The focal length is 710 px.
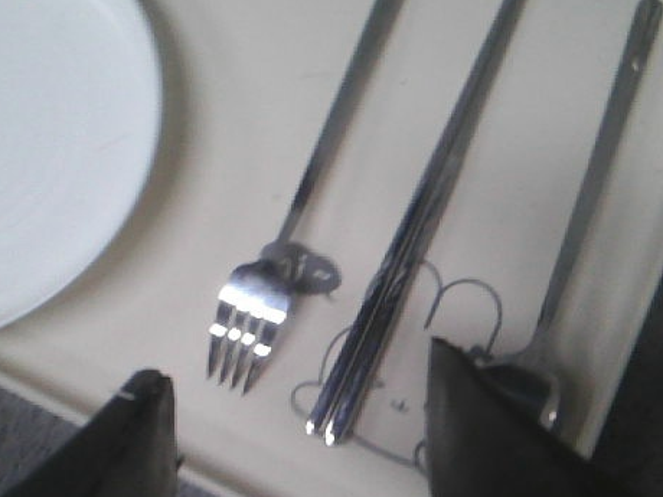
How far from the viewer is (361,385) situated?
0.255m

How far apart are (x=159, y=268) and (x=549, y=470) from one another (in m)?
0.207

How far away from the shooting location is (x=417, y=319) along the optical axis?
25.9 centimetres

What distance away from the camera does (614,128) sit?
10.23 inches

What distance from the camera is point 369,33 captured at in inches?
10.76

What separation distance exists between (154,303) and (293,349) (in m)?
0.055

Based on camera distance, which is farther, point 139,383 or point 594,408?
point 594,408

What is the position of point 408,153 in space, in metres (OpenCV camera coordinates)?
(0.029, -0.036, 0.267)

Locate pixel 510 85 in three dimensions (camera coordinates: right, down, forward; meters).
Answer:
(0.066, -0.061, 0.267)

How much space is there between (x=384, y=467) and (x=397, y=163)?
109mm

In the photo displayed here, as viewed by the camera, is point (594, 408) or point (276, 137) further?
point (276, 137)

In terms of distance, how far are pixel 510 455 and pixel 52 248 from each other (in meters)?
0.220

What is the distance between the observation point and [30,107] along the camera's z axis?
27.6 cm

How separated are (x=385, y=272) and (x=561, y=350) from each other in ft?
0.214

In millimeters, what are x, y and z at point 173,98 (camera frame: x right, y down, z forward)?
(-62, -59, 276)

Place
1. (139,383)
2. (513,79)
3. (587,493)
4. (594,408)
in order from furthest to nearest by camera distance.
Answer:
(513,79)
(594,408)
(139,383)
(587,493)

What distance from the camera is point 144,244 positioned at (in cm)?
26.9

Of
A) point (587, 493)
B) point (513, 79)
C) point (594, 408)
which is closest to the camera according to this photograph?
point (587, 493)

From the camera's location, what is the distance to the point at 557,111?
0.264 metres

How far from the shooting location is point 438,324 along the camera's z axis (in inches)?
10.15

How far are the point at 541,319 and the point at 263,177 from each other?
0.369ft

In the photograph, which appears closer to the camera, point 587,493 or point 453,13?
point 587,493

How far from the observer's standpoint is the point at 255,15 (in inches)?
10.93
